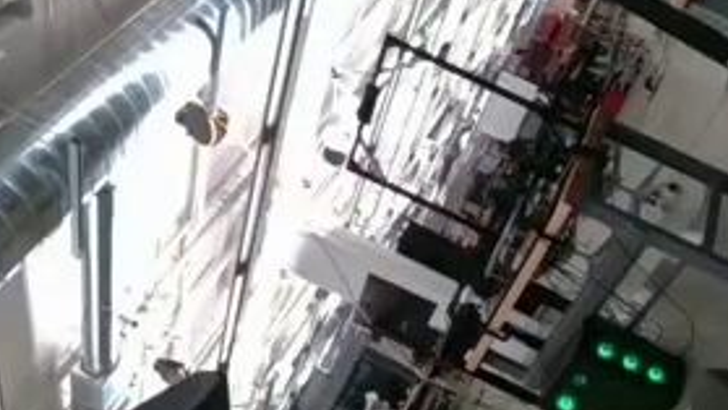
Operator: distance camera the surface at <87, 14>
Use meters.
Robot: That's 3.740 meters.
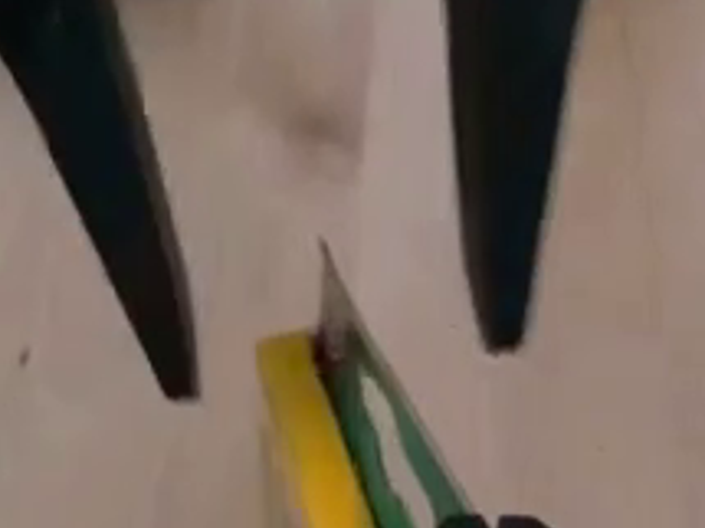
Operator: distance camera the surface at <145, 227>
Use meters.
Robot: That's 0.137 meters.
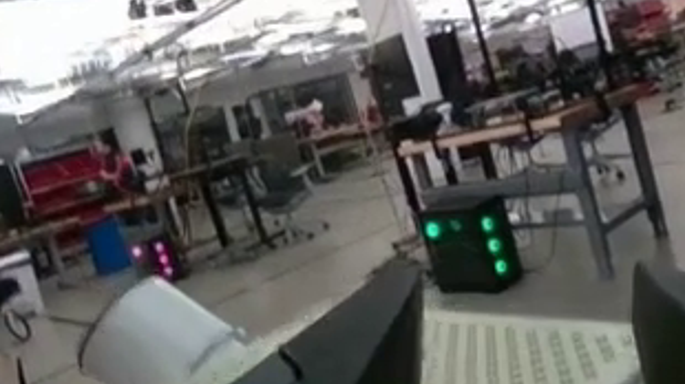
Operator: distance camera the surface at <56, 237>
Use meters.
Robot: That's 5.326 meters.
